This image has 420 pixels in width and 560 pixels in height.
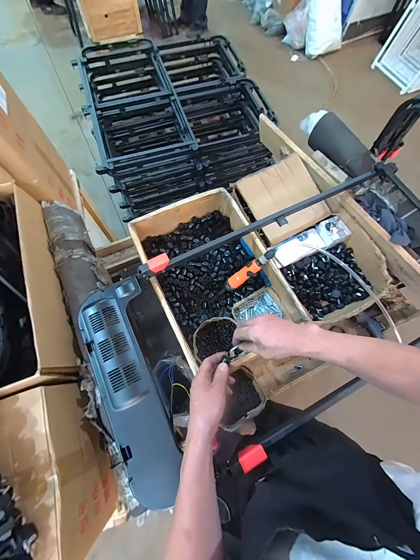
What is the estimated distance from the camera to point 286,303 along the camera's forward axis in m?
0.71

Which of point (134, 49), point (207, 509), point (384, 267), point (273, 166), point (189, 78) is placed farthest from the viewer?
point (189, 78)

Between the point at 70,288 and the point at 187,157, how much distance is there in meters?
1.04

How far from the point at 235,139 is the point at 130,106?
27.48 inches

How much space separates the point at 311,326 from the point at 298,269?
419mm

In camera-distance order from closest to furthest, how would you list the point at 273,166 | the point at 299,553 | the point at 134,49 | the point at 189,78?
the point at 299,553 → the point at 273,166 → the point at 134,49 → the point at 189,78

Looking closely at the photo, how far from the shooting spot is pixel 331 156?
904 millimetres

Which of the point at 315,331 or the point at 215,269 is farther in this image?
the point at 215,269

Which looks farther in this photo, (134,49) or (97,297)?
(134,49)

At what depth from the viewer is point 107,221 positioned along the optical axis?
165.6cm

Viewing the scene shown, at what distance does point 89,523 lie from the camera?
0.49 m

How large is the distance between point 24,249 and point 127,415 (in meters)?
0.48

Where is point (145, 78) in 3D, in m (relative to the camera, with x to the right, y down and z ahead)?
(-0.484, -1.519, 1.744)

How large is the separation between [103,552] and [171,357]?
1.19m

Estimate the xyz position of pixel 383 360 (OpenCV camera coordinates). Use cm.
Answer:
(27.6, 12.9, 36.7)

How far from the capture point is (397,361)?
1.175ft

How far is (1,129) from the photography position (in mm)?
565

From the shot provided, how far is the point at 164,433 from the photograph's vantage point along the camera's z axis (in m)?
0.49

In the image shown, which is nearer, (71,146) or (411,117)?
(411,117)

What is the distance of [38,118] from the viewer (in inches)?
76.67

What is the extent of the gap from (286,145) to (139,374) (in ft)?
3.02

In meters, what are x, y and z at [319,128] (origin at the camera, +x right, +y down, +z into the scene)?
(0.432, -0.601, 0.916)

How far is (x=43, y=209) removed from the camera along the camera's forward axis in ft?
2.36
